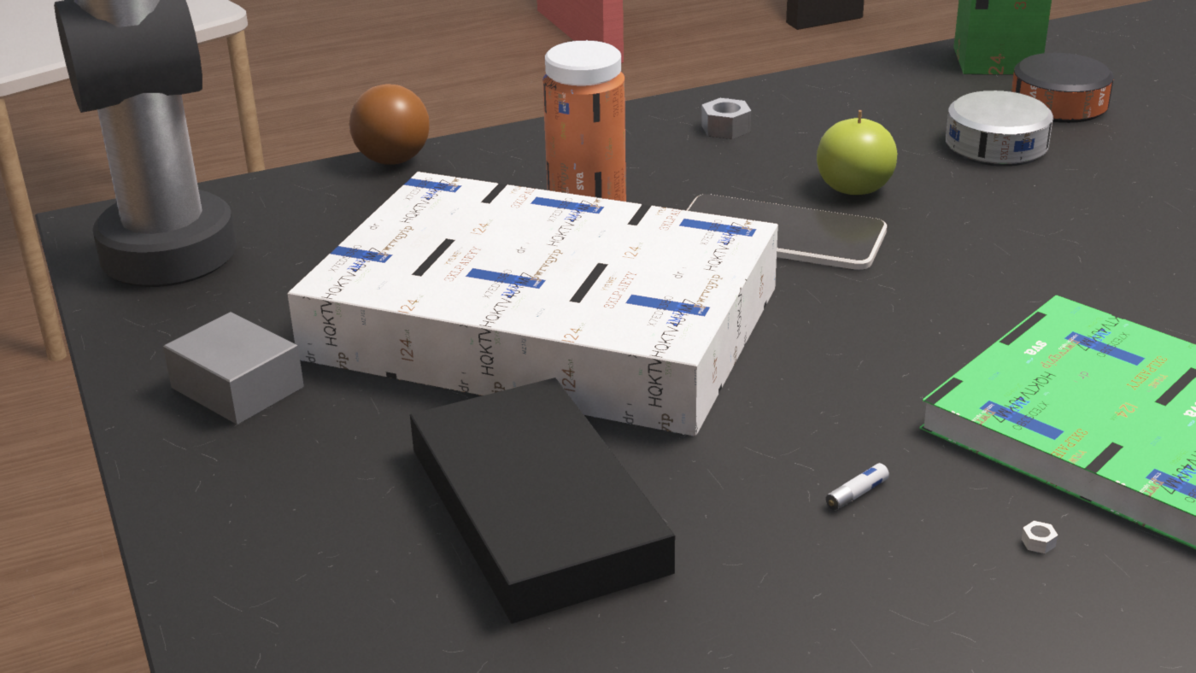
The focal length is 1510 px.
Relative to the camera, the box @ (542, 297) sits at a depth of 97 cm.
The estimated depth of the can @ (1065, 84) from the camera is 130 cm.
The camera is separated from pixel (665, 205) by 120 cm.
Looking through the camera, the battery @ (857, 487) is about 87 cm away.
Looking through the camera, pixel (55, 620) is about 182 cm away.
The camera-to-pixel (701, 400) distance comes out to 93 cm.
